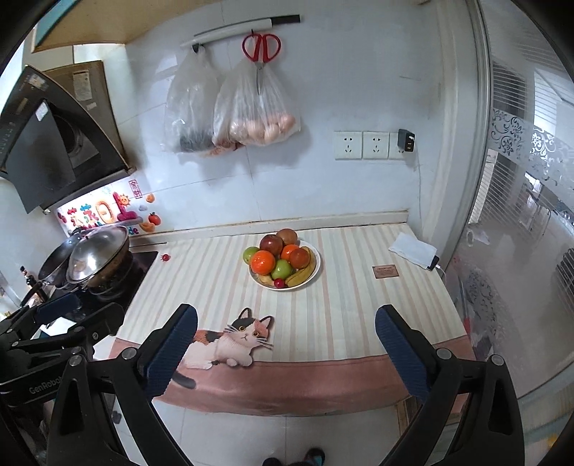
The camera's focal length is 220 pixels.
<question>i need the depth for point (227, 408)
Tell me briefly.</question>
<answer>Along the camera's viewing axis, point (227, 408) is 42.8 cm out.</answer>
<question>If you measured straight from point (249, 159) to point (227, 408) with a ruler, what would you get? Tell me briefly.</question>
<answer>From point (249, 159) to point (227, 408) it is 71.2 cm.</answer>
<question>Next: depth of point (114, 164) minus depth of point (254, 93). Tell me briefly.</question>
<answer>Point (114, 164) sits deeper in the scene than point (254, 93), by 8.5 cm.</answer>
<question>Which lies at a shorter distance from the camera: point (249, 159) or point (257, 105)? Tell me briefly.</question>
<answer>In the depth comparison of point (249, 159) and point (257, 105), the closer one is point (257, 105).</answer>
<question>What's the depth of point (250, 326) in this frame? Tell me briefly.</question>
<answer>In this image, the depth of point (250, 326) is roughly 52.2 cm.</answer>
